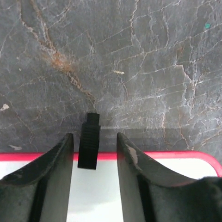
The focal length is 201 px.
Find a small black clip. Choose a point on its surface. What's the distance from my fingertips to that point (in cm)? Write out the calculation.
Where the fingertips would meet: at (94, 136), depth ~ 14.9 cm
Small black clip: at (90, 143), depth ~ 13.6 cm
Ahead = object depth - fingertip depth = 13.6 - 14.9 = -1.3 cm
Right of the fingertips ~ -0.3 cm
Down from the fingertips ~ 0.3 cm
Total distance = sqrt(ahead**2 + right**2 + down**2) = sqrt((-1.3)**2 + (-0.3)**2 + 0.3**2) = 1.4 cm
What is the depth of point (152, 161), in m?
0.091
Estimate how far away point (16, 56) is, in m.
0.118
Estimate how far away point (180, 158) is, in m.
0.153
